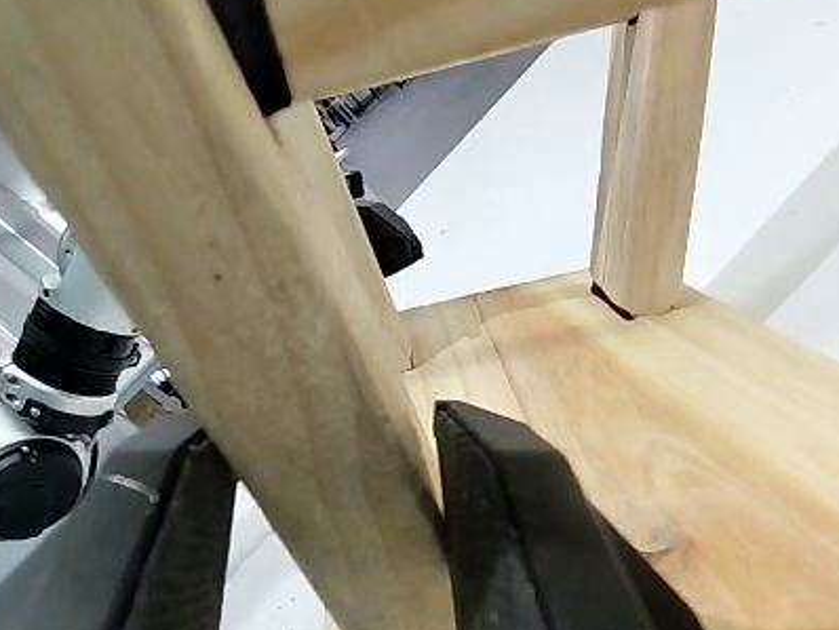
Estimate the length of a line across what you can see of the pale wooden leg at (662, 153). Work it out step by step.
Real size ≈ 3.1 cm
Endpoints: (603, 147), (697, 158)
Size in the image = √((697 − 603)² + (158 − 147)²) = 95 px
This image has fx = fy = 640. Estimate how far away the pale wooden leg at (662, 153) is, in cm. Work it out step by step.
Depth = focal length × real size / size in the image = 640 × 3.1 / 95 = 20.9 cm
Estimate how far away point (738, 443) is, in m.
0.164
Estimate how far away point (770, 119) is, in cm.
31.8
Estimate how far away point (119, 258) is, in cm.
6.8
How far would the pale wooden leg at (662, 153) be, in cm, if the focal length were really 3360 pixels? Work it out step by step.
Depth = focal length × real size / size in the image = 3360 × 3.1 / 95 = 109.6 cm
